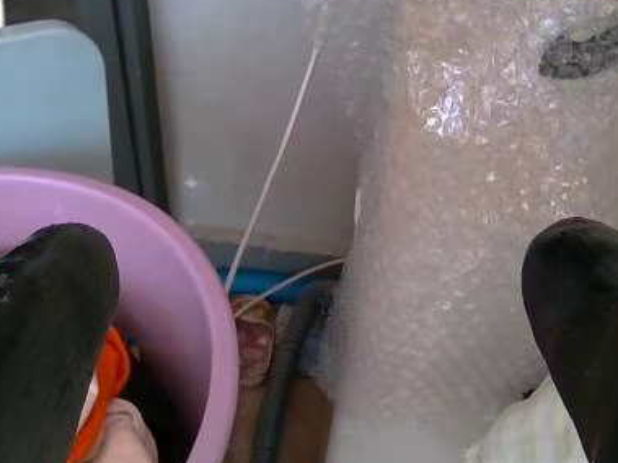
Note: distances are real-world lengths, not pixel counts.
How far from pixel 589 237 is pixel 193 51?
86.6 centimetres

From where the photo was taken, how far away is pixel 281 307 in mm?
1080

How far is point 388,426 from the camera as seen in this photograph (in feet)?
1.44

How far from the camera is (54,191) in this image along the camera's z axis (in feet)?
1.46

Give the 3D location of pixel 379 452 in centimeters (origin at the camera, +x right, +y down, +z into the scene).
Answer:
(5.3, 16.7, 50.3)

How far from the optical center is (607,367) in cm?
8.2

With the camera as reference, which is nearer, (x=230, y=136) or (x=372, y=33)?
(x=372, y=33)

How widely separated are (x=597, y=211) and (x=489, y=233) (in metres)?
0.05

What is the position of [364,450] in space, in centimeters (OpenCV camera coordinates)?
(4.4, 17.5, 53.1)

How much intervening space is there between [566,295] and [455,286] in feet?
0.83

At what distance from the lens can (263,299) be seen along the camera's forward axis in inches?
41.91

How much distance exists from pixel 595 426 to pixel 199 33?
0.87 meters

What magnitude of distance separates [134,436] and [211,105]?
25.20 inches

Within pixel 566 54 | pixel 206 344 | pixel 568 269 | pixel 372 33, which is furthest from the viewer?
pixel 206 344

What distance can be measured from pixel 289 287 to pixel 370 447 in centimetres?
56.6

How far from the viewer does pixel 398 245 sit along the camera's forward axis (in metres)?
0.34

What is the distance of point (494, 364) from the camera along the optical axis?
0.36 metres

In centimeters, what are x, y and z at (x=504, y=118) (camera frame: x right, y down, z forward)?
(8.4, -4.9, 28.8)

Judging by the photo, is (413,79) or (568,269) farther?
(413,79)

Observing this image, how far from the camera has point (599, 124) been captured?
0.28 metres

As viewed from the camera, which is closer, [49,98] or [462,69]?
[462,69]

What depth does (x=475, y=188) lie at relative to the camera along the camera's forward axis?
0.31m

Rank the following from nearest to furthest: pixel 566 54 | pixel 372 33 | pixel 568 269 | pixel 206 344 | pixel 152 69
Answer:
pixel 568 269
pixel 566 54
pixel 372 33
pixel 206 344
pixel 152 69
